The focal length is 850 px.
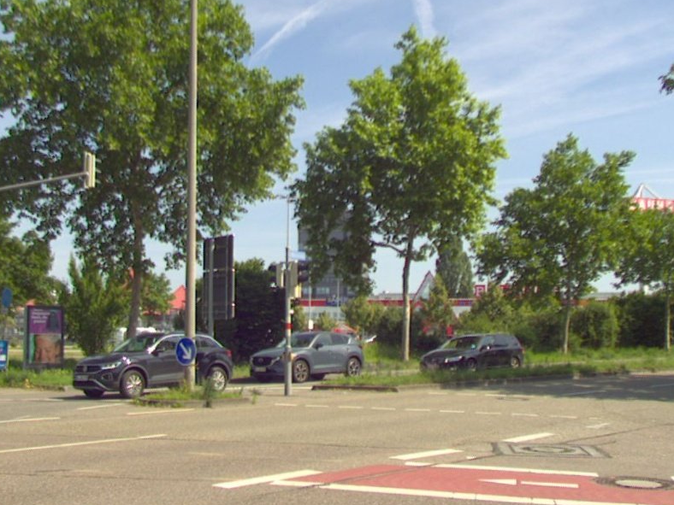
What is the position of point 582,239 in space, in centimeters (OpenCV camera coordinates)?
(1358, -64, 4952)

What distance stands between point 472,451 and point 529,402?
8777 millimetres

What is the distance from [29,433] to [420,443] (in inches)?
235

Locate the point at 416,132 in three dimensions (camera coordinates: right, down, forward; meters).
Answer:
(3.42, -5.16, 38.87)

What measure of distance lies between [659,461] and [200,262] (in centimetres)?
2426

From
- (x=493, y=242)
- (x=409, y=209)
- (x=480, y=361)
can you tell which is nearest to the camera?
(x=480, y=361)

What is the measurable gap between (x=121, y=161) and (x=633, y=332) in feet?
186

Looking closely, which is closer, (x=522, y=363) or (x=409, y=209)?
(x=522, y=363)

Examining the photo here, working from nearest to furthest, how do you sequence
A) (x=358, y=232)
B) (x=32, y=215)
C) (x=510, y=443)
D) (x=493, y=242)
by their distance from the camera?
(x=510, y=443), (x=32, y=215), (x=358, y=232), (x=493, y=242)

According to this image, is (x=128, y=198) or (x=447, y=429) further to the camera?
(x=128, y=198)

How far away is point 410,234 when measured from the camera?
38.8m

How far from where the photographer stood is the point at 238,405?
1760 cm

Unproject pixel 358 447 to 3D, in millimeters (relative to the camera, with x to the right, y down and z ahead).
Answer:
(282, 2601, 11679)

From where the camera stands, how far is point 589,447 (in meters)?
12.0

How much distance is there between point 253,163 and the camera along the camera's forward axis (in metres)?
26.2

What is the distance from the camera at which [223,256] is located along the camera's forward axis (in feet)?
100

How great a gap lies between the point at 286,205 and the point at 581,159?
57.5 ft

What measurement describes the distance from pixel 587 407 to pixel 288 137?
11807 mm

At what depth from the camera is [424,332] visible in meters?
53.2

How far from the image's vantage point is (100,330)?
35599 mm

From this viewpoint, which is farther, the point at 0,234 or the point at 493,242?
the point at 493,242

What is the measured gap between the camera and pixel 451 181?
1392 inches

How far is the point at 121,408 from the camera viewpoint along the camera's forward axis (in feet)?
55.2
